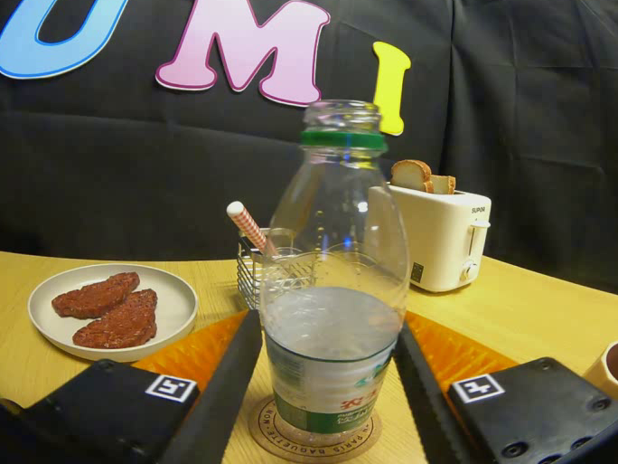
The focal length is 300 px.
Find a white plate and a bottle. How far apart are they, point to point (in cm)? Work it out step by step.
White plate: at (170, 323), depth ~ 24.8 cm
Bottle: at (335, 279), depth ~ 9.8 cm
Difference in the image plane ~ 21.1 cm
Depth difference = 24.8 - 9.8 = 15.0 cm
Straight-line distance = sqrt(difference in the image plane**2 + depth difference**2) = sqrt(21.1**2 + 15.0**2) = 25.9 cm
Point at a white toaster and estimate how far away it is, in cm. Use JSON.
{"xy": [447, 219], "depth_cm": 38.3}
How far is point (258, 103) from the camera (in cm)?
52.1
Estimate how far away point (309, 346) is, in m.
0.097
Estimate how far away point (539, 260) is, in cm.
78.2
